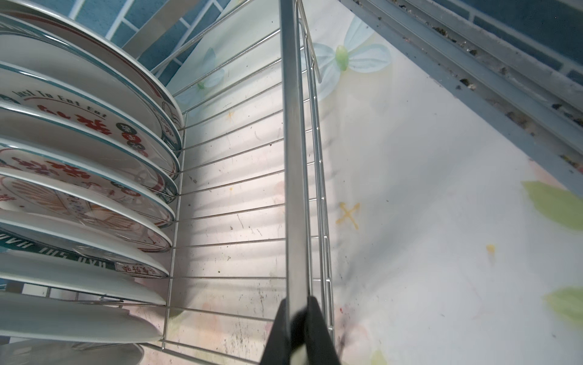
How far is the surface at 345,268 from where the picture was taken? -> about 17.6 cm
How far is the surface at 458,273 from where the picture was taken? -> about 14.1 cm
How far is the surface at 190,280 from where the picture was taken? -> about 26.2 cm
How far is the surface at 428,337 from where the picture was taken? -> about 14.2 cm
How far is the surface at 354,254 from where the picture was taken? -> about 17.5 cm
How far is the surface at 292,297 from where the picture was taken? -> about 7.5 cm
